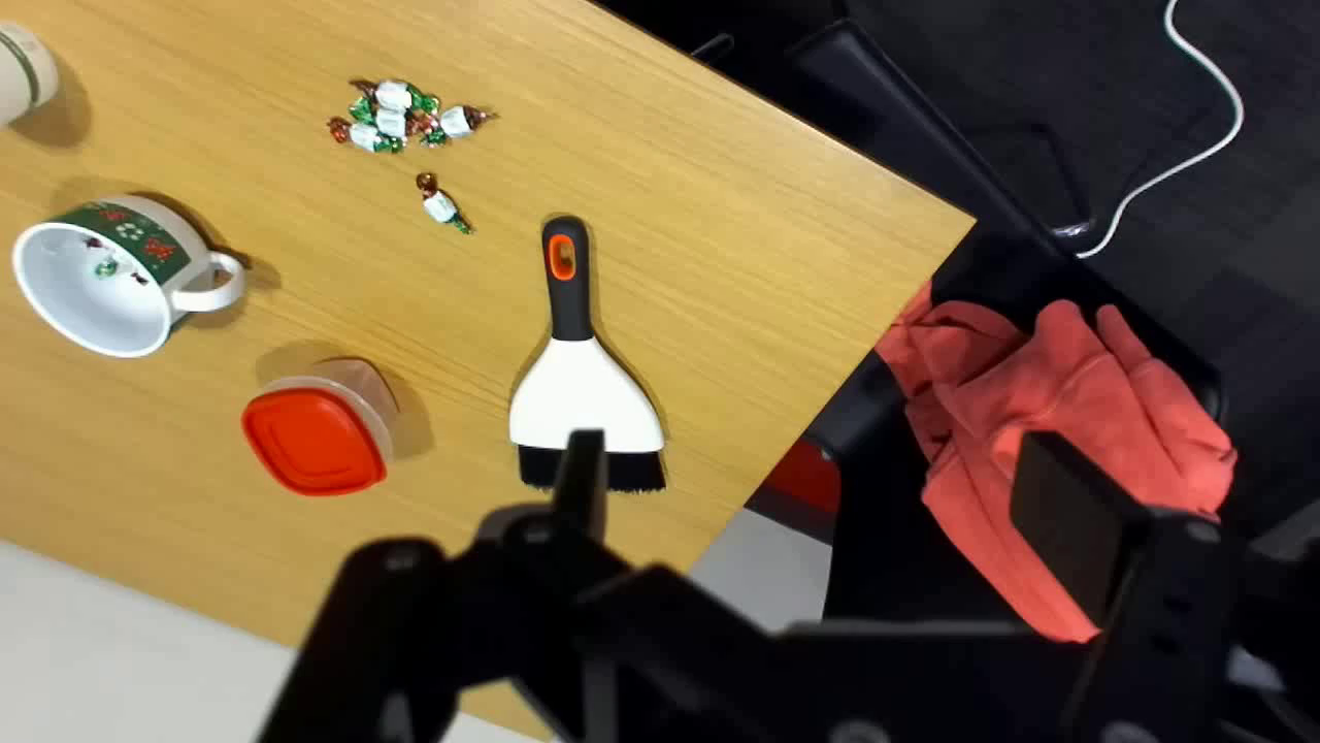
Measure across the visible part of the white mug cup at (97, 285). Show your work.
Physical size: about 14.9 cm
Endpoints: (43, 319), (194, 227)
Size in the image = sqrt((194 - 43)^2 + (319 - 227)^2) = 177 px
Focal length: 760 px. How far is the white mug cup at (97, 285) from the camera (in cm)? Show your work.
Depth = focal length * physical size / size in the image = 760 * 14.9 / 177 = 64.0 cm
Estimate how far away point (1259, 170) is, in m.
1.276
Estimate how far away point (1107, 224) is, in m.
1.359
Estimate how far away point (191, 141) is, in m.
0.604
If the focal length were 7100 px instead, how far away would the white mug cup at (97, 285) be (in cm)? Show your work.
Depth = focal length * physical size / size in the image = 7100 * 14.9 / 177 = 597.7 cm
